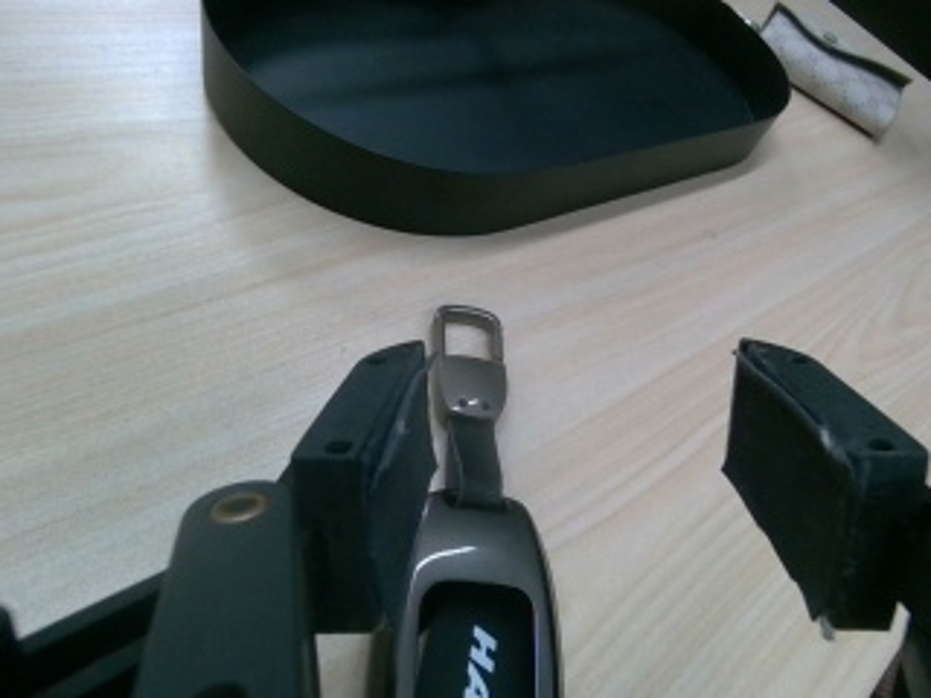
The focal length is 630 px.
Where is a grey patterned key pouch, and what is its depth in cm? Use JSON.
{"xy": [836, 77], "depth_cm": 39.4}
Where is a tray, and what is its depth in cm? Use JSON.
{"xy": [458, 117], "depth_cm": 26.2}
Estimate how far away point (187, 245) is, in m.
0.183
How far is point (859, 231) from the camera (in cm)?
32.8
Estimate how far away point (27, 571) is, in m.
0.127
